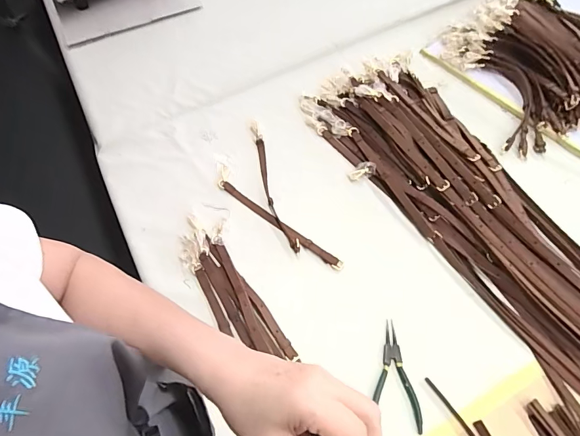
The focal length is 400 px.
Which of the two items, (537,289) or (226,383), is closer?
(226,383)

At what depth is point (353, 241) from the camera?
753 mm

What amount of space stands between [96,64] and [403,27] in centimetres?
75.0

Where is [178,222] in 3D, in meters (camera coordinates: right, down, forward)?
(-0.215, 0.009, 0.761)

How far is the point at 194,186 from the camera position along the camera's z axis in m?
0.80

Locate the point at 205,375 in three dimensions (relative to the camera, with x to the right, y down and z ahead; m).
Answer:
(-0.066, 0.123, 0.310)

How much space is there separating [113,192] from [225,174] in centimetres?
23.2

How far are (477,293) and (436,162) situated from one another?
0.25 metres

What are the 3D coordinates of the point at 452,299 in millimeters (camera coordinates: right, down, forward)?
(289, 144, 705)

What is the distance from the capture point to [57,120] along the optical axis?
2.03m

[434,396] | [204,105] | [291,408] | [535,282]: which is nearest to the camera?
[291,408]

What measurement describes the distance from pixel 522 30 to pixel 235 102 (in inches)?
26.16

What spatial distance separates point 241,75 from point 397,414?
75.9 cm

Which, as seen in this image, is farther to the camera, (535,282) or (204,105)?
(204,105)

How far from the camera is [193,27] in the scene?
0.99m

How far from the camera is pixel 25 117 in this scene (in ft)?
6.54

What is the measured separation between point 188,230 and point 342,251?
11.52 inches

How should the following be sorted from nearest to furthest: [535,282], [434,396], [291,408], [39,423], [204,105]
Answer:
[39,423]
[291,408]
[434,396]
[535,282]
[204,105]

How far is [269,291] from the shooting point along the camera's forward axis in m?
0.73

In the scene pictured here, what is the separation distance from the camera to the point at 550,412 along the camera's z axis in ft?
2.01

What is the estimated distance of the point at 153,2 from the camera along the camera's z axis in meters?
1.04

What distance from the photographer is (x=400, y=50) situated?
0.98 m
